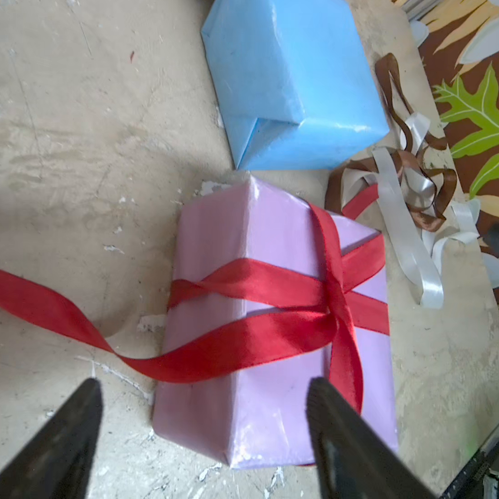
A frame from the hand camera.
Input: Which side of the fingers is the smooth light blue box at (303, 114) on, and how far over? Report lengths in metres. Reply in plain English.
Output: Best guess: 0.07 m to the right.
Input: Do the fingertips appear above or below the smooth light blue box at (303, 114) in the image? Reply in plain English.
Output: The fingertips appear below the smooth light blue box at (303, 114) in the image.
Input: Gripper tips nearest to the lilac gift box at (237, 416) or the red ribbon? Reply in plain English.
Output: Looks like the lilac gift box.
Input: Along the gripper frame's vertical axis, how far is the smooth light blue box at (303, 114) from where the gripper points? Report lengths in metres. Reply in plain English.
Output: Around 0.06 m up, I think.
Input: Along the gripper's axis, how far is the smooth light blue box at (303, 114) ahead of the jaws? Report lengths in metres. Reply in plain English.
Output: Something like 0.16 m.
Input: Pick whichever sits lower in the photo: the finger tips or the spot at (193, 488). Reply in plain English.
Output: In the photo, the spot at (193, 488) appears lower than the finger tips.
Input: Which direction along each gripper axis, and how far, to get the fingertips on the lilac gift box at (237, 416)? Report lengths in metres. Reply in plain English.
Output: Move the gripper 0.01 m to the right, 0.04 m down and 0.02 m forward.
